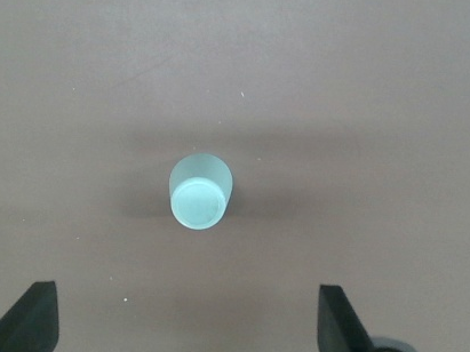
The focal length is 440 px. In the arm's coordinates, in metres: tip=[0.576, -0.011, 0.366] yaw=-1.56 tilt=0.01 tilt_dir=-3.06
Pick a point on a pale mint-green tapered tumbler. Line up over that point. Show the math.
Pale mint-green tapered tumbler: at (201, 183)
Going straight down, the gripper lands at: (209, 144)
Gap right in the picture ≈ -0.005 m
Gap up in the picture ≈ -0.027 m
Picture right, in the arm's axes = (cos(yaw), sin(yaw)) = (cos(-1.56), sin(-1.56)) = (0.011, -1.000)
Picture up, in the arm's axes = (-sin(yaw), cos(yaw)) = (1.000, 0.011)
Move = gap right × picture right + gap up × picture up = -0.005 × (0.011, -1.000) + (-0.027) × (1.000, 0.011) = (-0.027, 0.005) m
New position = tip + move = (0.576, -0.011) + (-0.027, 0.005) = (0.549, -0.006) m
Length of the move = √((-0.027)² + 0.005²) = 0.027 m
Lined up already (within 0.02 m)? 0.027 ≥ 0.02, so no
